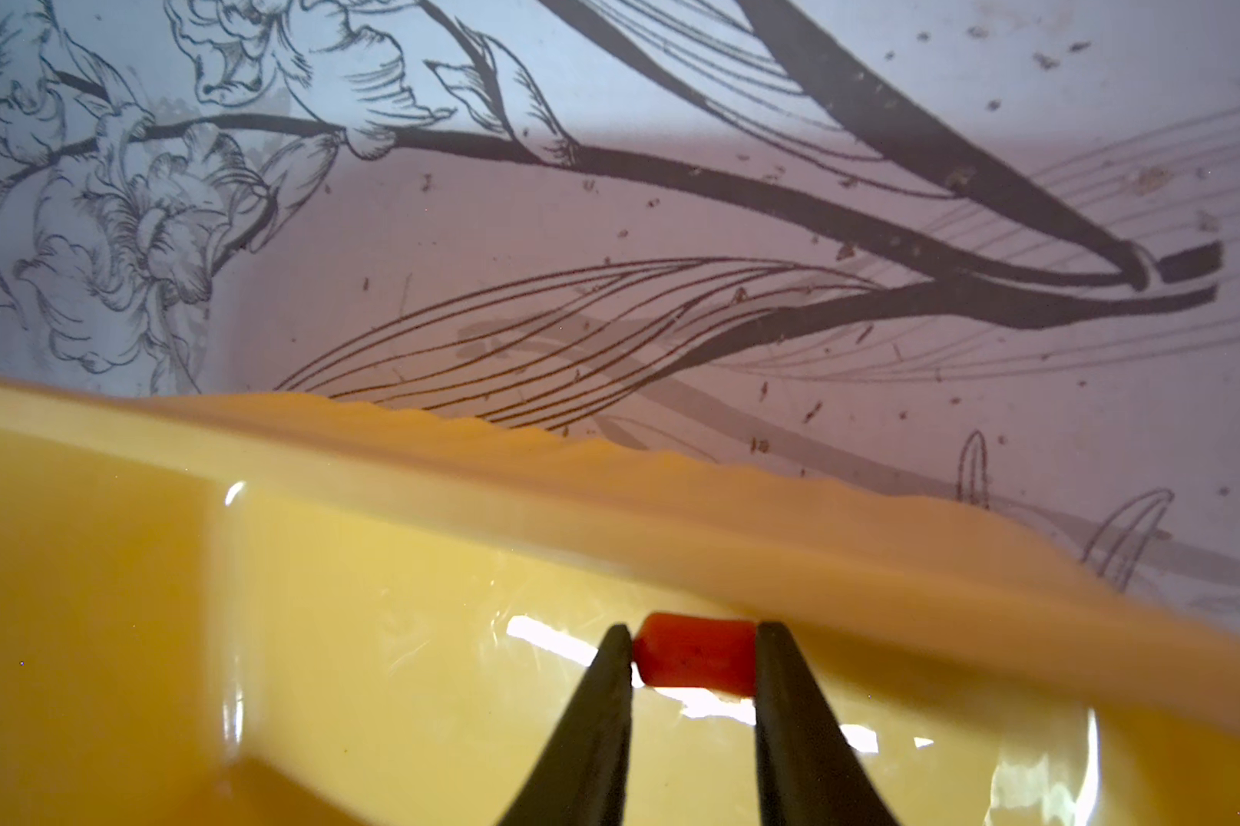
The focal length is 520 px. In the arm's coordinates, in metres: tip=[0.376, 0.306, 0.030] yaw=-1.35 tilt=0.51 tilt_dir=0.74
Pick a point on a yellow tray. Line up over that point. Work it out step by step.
Yellow tray: pixel (295, 597)
Spot straight below the gripper: (697, 655)
Error right in the picture ≈ -0.123 m
Error up in the picture ≈ -0.013 m, ignoring height (the point only appears above the landing spot because of the viewpoint)
Picture right, in the arm's axes = (cos(yaw), sin(yaw)) = (cos(-1.35), sin(-1.35)) = (0.219, -0.976)
Picture up, in the arm's axes = (-sin(yaw), cos(yaw)) = (0.976, 0.219)
Move = error right × picture right + error up × picture up = -0.123 × (0.219, -0.976) + (-0.013) × (0.976, 0.219) = (-0.040, 0.117) m
Goal = tip + move = (0.376, 0.306) + (-0.040, 0.117) = (0.336, 0.423) m
Length of the move = √((-0.040)² + 0.117²) = 0.124 m
Lined up already (within 0.02 m)? 0.124 ≥ 0.02, so no
